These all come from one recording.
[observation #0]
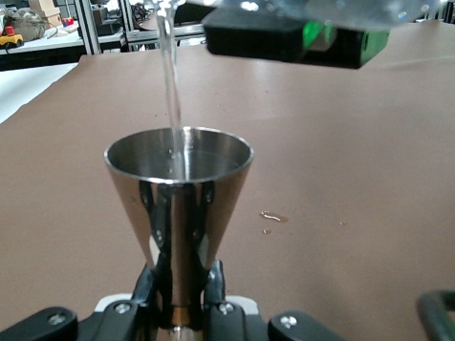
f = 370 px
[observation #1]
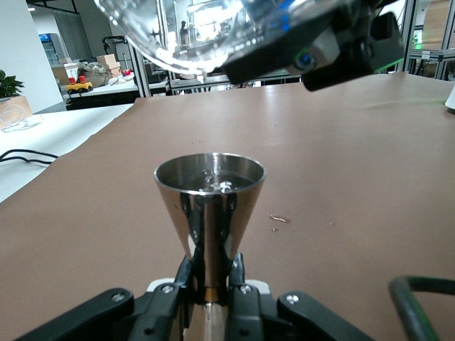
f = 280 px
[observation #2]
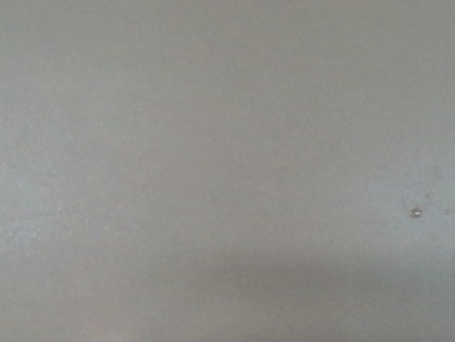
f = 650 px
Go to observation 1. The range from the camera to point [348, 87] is 105cm.
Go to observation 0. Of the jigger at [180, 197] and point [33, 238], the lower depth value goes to the jigger at [180, 197].
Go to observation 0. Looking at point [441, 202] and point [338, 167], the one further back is point [338, 167].
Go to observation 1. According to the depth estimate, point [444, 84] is 93cm from the camera.
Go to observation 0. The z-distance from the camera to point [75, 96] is 83cm.
